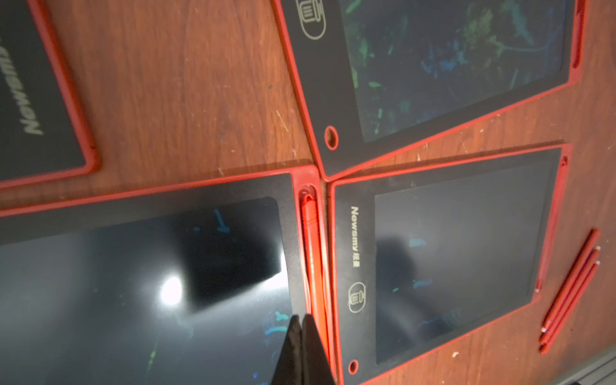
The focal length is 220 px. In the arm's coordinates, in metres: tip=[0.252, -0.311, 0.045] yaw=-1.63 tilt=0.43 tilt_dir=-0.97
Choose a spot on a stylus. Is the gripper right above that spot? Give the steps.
Stylus: at (311, 253)
Going straight down, the gripper lands at: (288, 285)
Error right in the picture ≈ 0.013 m
Error up in the picture ≈ 0.017 m
Picture right, in the arm's axes = (cos(yaw), sin(yaw)) = (cos(-1.63), sin(-1.63)) = (-0.059, -0.998)
Picture up, in the arm's axes = (-sin(yaw), cos(yaw)) = (0.998, -0.059)
Move = error right * picture right + error up * picture up = 0.013 * (-0.059, -0.998) + 0.017 * (0.998, -0.059) = (0.016, -0.014) m
New position = tip + move = (0.252, -0.311) + (0.016, -0.014) = (0.268, -0.325) m
Distance to move = sqrt(0.016^2 + (-0.014)^2) = 0.021 m
Lined up (within 0.02 m)? 0.021 >= 0.02, so no
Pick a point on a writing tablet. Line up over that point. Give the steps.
Writing tablet: at (100, 300)
Going straight down, the gripper lands at: (288, 285)
Error right in the picture ≈ -0.084 m
Error up in the picture ≈ 0.010 m, after correcting for the viewing angle (in raw pixels, the point is below the landing spot)
Picture right, in the arm's axes = (cos(yaw), sin(yaw)) = (cos(-1.63), sin(-1.63)) = (-0.059, -0.998)
Picture up, in the arm's axes = (-sin(yaw), cos(yaw)) = (0.998, -0.059)
Move = error right * picture right + error up * picture up = -0.084 * (-0.059, -0.998) + 0.010 * (0.998, -0.059) = (0.015, 0.083) m
New position = tip + move = (0.252, -0.311) + (0.015, 0.083) = (0.267, -0.228) m
Distance to move = sqrt(0.015^2 + 0.083^2) = 0.084 m
Lined up before the move (within 0.02 m)? 0.084 >= 0.02, so no
